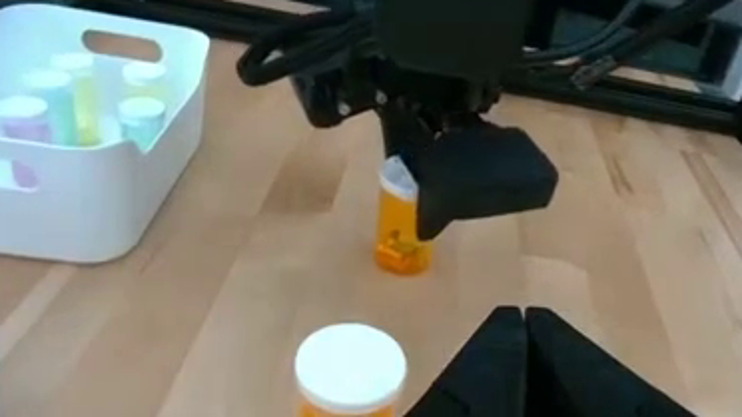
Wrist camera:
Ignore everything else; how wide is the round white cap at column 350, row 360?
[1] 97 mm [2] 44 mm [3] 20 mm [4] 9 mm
[2]

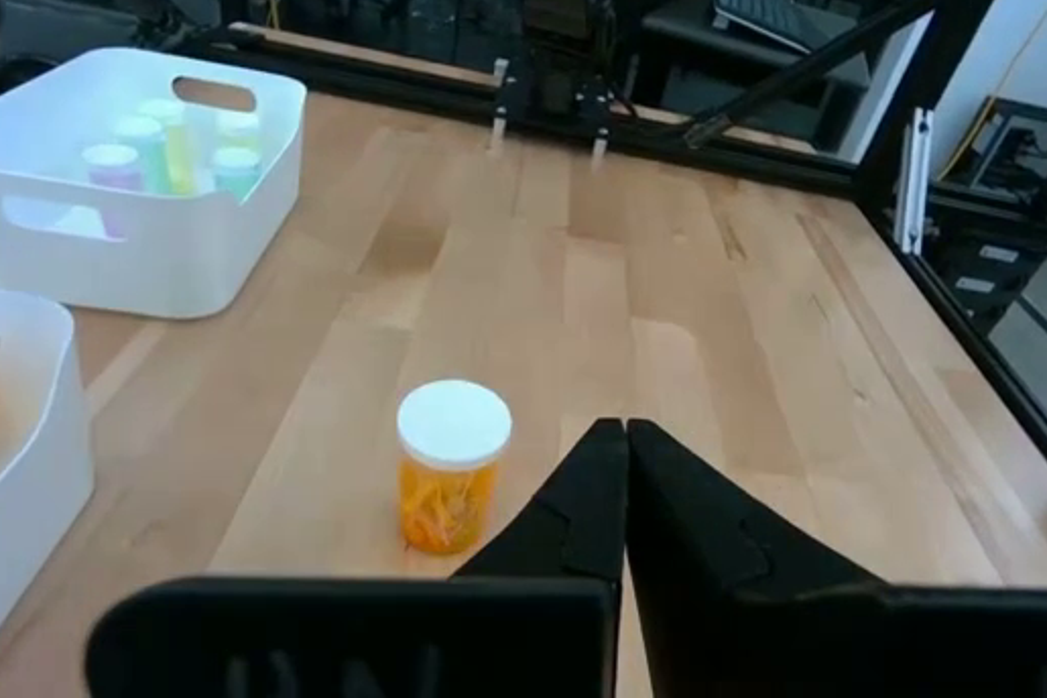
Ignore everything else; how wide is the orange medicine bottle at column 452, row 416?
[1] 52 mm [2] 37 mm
[2]

